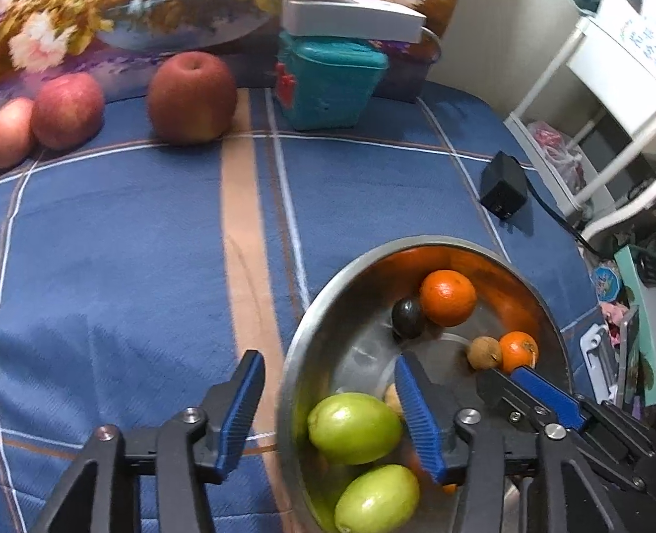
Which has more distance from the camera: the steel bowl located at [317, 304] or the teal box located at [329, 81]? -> The teal box, by depth.
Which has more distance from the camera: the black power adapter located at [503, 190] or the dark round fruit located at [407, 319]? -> The black power adapter, by depth.
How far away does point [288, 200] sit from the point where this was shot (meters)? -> 0.214 meters or so.
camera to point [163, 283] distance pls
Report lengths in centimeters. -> Around 16.4 centimeters.
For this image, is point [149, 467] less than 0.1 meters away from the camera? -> yes
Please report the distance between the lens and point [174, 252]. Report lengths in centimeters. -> That's 17.4 centimeters.
